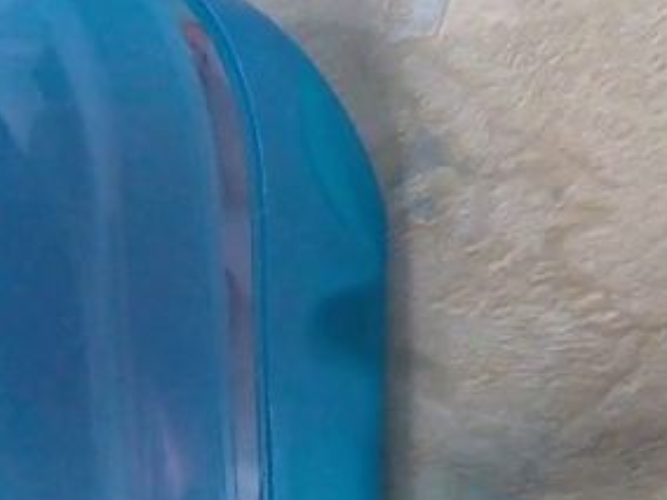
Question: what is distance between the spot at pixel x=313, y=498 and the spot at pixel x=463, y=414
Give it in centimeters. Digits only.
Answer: 2

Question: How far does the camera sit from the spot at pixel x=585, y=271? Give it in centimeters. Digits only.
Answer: 9

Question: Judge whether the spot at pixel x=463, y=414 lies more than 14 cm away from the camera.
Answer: no

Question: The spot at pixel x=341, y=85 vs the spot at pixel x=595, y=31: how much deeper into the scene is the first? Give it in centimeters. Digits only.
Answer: 2

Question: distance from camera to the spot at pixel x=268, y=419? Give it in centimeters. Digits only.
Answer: 9

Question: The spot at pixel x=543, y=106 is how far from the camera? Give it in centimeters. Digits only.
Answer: 10

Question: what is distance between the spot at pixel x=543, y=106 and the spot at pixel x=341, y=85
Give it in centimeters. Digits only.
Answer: 3

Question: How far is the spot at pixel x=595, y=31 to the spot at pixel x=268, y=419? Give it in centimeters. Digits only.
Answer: 5

